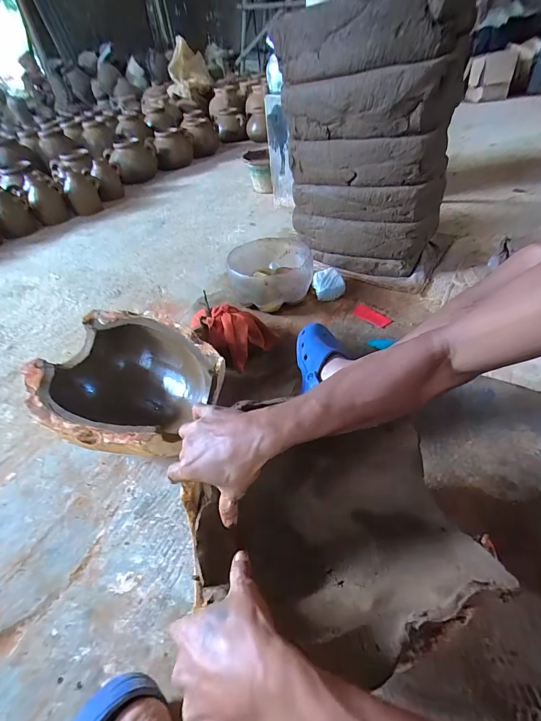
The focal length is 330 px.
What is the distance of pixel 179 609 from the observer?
18.50 inches

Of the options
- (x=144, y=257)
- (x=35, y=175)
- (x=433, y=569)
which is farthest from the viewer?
(x=35, y=175)

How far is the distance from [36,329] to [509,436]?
122.7cm

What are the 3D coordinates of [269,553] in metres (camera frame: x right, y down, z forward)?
(-0.001, 0.277, 0.481)

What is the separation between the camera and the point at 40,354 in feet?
3.04

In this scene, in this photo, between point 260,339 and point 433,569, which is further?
point 260,339

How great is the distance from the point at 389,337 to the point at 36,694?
33.48 inches

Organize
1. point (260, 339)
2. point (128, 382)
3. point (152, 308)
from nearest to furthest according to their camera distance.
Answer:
1. point (128, 382)
2. point (260, 339)
3. point (152, 308)

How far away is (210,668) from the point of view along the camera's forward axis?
25.5cm

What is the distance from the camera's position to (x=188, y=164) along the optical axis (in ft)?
7.91

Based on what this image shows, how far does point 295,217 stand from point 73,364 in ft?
2.56

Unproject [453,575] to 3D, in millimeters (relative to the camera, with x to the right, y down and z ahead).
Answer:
(194, 227, 354)

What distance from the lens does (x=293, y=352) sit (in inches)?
32.88

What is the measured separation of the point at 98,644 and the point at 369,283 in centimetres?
97.6

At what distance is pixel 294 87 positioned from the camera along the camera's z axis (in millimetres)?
803

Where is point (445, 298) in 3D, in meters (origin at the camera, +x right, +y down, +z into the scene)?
(0.472, -0.168, 0.899)

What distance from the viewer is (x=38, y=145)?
6.647ft

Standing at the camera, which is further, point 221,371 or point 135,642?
point 221,371

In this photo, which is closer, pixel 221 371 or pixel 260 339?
pixel 221 371

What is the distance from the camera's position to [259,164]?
156.7 centimetres

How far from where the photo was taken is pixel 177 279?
1.16 metres

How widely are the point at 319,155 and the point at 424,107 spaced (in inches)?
10.58

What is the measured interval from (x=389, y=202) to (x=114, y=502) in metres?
0.91
